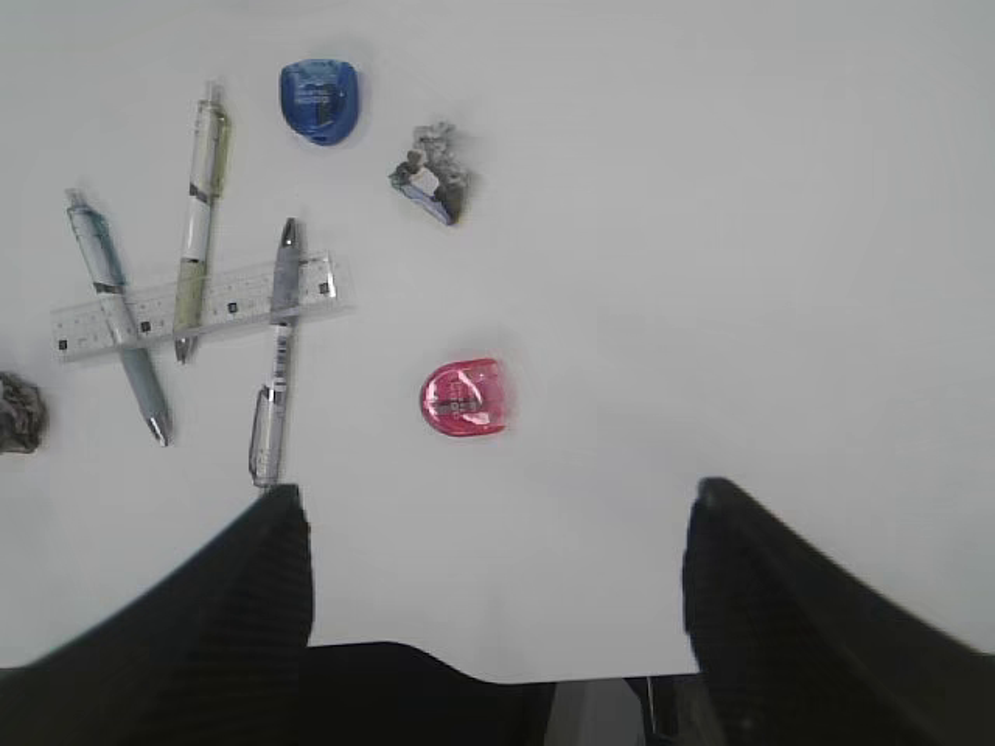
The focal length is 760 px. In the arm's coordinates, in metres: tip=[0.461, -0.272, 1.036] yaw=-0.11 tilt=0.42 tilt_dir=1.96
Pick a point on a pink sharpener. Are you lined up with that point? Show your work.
Pink sharpener: at (464, 397)
Spot straight below the gripper: (593, 365)
Error right in the image: about -0.060 m
Error up in the image: about -0.015 m
Image right, in the arm's axes = (cos(yaw), sin(yaw)) = (cos(-0.11), sin(-0.11)) = (0.994, -0.110)
Image up, in the arm's axes = (-sin(yaw), cos(yaw)) = (0.110, 0.994)
Move = error right * image right + error up * image up = -0.060 * (0.994, -0.110) + (-0.015) * (0.110, 0.994) = (-0.061, -0.008) m
New position = tip + move = (0.461, -0.272) + (-0.061, -0.008) = (0.400, -0.280) m
Distance to move = sqrt((-0.061)^2 + (-0.008)^2) = 0.062 m
Lined up (within 0.02 m)? 0.062 >= 0.02, so no
